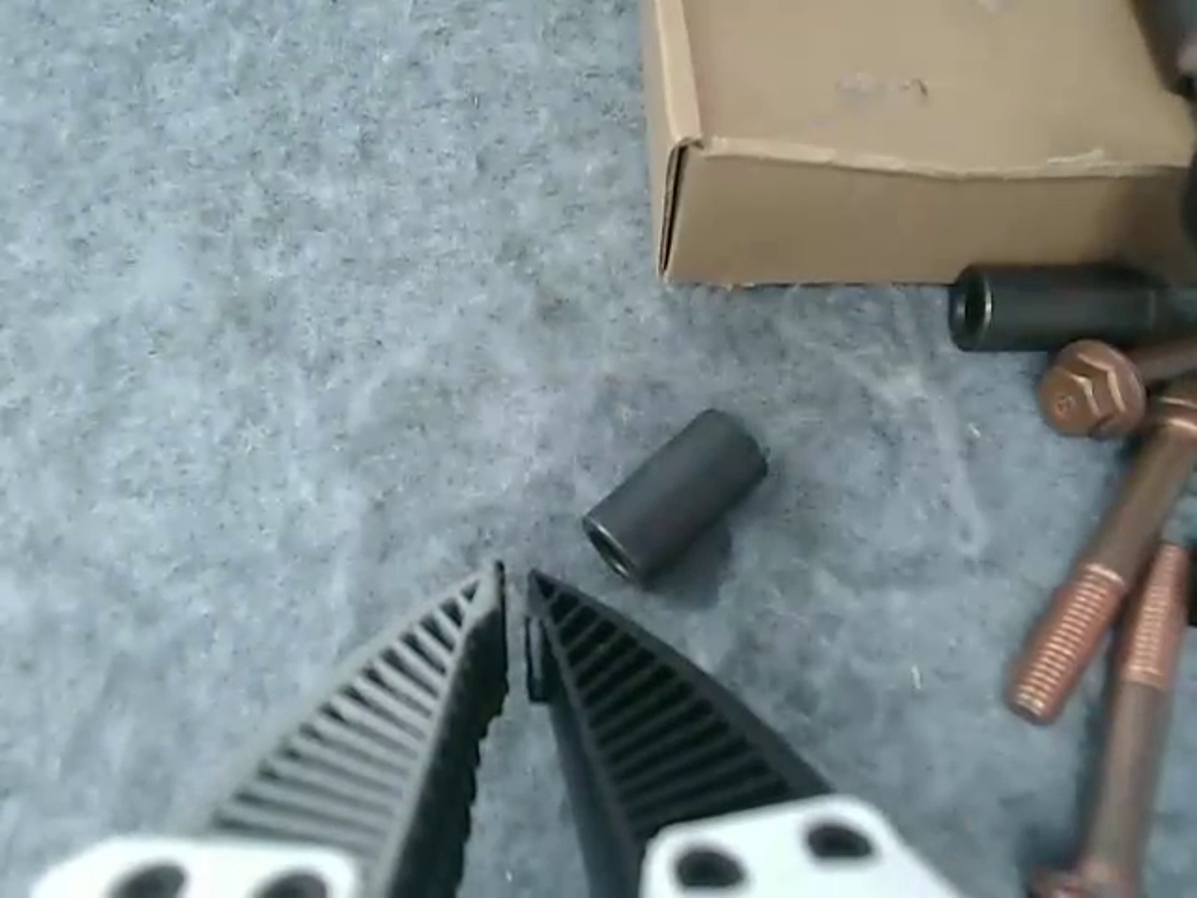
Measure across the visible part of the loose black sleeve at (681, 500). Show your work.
Physical span ~ 1.7 cm
Endpoints: (644, 460), (707, 529)
Span in pixels = sqrt((707 - 644)**2 + (529 - 460)**2) = 93 px
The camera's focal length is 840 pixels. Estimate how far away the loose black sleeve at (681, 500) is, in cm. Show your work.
Depth = focal length * physical span / span in pixels = 840 * 1.7 / 93 = 15.4 cm
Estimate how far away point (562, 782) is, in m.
0.150
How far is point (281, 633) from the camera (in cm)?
16.3
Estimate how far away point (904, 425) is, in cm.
17.2
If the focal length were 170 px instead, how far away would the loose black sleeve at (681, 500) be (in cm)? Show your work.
Depth = focal length * physical span / span in pixels = 170 * 1.7 / 93 = 3.1 cm
